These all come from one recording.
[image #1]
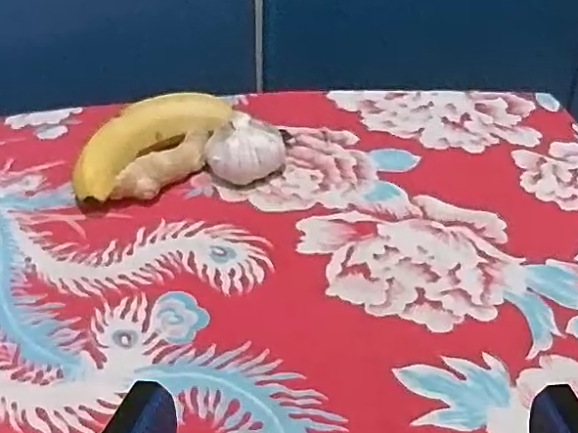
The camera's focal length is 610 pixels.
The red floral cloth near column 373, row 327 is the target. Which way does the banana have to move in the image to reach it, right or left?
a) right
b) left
a
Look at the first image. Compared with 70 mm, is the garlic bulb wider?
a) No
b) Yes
a
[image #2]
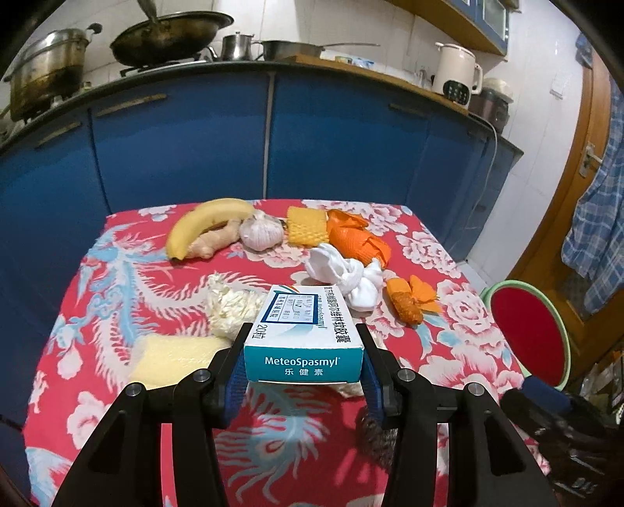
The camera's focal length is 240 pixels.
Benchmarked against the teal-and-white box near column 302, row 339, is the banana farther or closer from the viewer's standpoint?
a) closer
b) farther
b
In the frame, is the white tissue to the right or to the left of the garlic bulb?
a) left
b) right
b
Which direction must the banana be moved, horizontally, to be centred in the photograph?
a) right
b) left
a
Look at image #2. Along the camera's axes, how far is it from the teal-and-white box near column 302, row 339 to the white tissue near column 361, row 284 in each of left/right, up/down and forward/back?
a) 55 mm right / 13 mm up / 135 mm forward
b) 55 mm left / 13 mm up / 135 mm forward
a
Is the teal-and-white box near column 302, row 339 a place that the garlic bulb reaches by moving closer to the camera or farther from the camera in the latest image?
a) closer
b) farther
a
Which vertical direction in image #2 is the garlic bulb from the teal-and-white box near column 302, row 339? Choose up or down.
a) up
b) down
a
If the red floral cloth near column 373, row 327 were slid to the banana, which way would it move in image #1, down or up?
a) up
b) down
a
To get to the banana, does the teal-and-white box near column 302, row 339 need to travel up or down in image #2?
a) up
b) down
a
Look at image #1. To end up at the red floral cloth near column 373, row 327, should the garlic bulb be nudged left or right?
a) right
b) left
a
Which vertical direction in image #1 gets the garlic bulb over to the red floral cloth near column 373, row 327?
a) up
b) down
b
